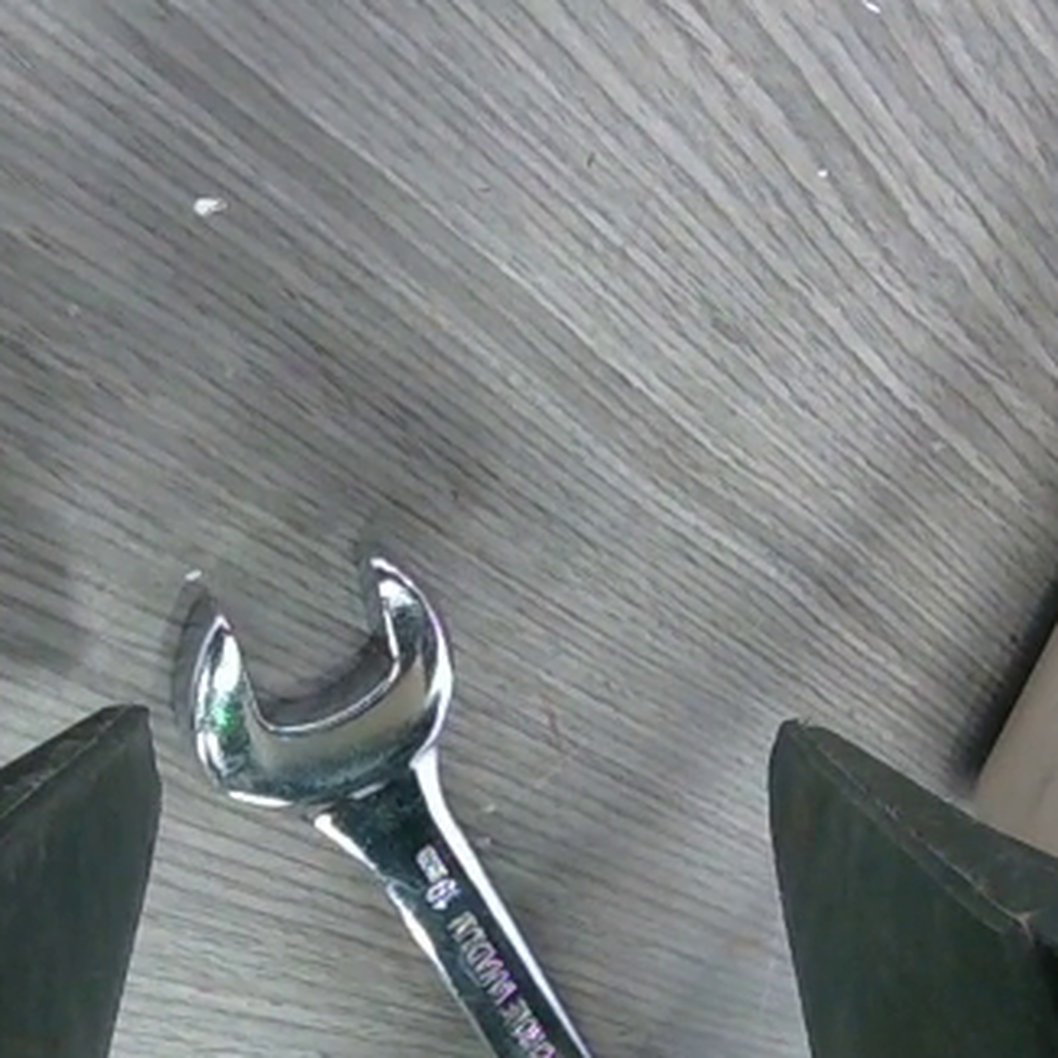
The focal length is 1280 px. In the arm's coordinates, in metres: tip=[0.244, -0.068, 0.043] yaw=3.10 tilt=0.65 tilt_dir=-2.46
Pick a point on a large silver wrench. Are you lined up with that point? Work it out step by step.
Large silver wrench: at (342, 754)
Going straight down, the gripper lands at: (346, 626)
Error right in the picture ≈ -0.003 m
Error up in the picture ≈ -0.017 m
Picture right, in the arm's axes = (cos(yaw), sin(yaw)) = (cos(3.10), sin(3.10)) = (-0.999, 0.042)
Picture up, in the arm's axes = (-sin(yaw), cos(yaw)) = (-0.042, -0.999)
Move = error right · picture right + error up · picture up = -0.003 · (-0.999, 0.042) + (-0.017) · (-0.042, -0.999) = (0.004, 0.017) m
Target = tip + move = (0.244, -0.068) + (0.004, 0.017) = (0.248, -0.051) m
Length of the move = √(0.004² + 0.017²) = 0.017 m
Lined up (within 0.02 m)? 0.017 < 0.02, so yes
